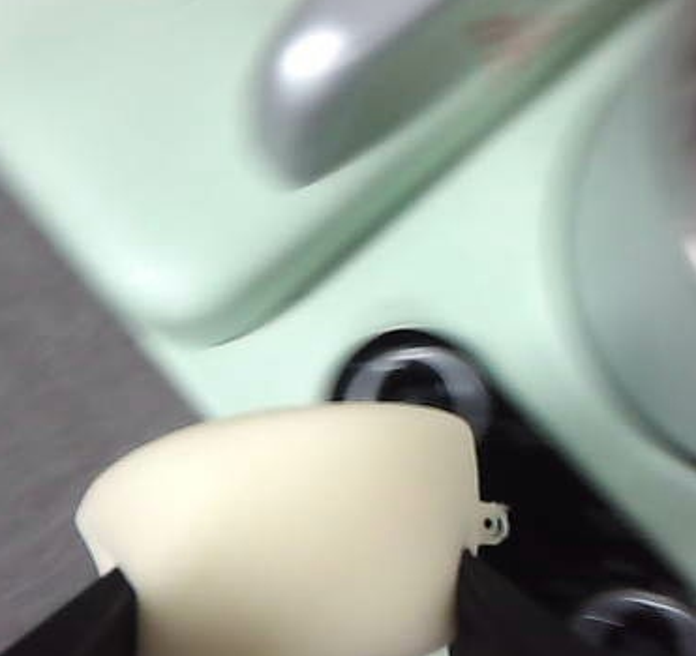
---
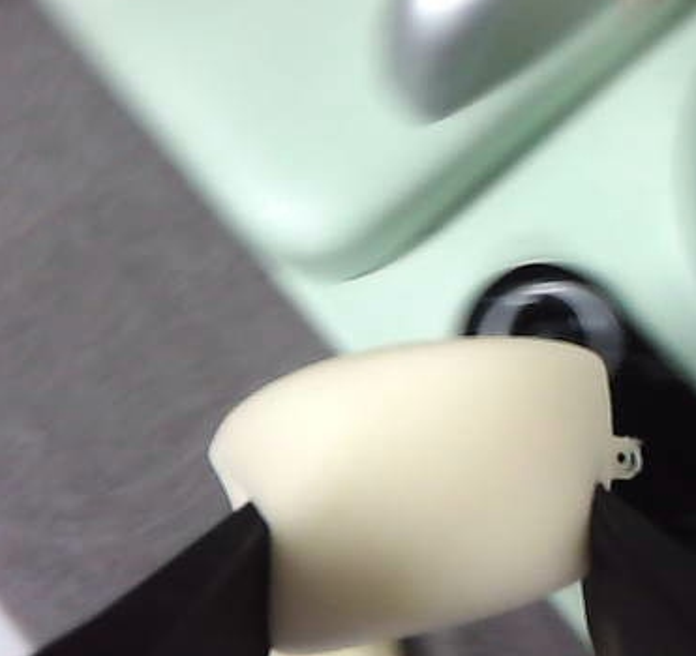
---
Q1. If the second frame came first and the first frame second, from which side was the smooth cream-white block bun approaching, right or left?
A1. right

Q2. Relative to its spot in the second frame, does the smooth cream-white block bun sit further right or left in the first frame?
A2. left

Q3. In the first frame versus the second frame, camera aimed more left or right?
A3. right

